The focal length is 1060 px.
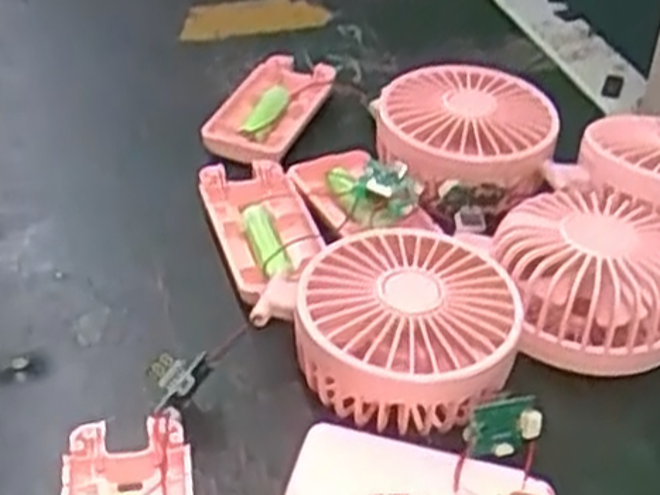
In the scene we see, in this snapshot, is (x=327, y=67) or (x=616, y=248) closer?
(x=616, y=248)

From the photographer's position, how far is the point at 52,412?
0.415 metres

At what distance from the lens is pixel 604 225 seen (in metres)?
0.455

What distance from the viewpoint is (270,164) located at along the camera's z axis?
53.5 centimetres

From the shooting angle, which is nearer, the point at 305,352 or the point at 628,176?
the point at 305,352

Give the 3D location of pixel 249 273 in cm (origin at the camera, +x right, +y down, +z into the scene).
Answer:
(-3.5, 1.2, 46.6)

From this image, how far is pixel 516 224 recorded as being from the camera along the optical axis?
1.507 ft

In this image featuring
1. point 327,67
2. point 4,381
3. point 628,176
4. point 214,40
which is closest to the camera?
point 4,381

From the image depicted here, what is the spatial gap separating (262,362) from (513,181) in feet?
0.528

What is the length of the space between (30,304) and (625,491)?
0.261 meters

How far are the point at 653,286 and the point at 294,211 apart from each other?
0.169 metres

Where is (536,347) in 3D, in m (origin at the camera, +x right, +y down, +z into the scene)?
(0.084, 0.041, 0.433)

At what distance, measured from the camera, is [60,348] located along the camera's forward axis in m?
0.443

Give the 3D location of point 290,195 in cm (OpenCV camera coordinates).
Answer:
(-1.9, -2.4, 50.6)

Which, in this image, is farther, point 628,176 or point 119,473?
point 628,176

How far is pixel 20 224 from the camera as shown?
0.504 m

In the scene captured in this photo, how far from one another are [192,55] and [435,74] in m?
0.191

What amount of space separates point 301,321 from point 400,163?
129 mm

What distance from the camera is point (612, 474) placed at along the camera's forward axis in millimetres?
403

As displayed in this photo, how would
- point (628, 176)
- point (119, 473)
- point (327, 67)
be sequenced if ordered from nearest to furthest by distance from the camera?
point (119, 473), point (628, 176), point (327, 67)

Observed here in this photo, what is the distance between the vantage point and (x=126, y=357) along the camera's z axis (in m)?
0.434

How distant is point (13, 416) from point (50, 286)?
78mm

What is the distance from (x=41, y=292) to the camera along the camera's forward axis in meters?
0.473
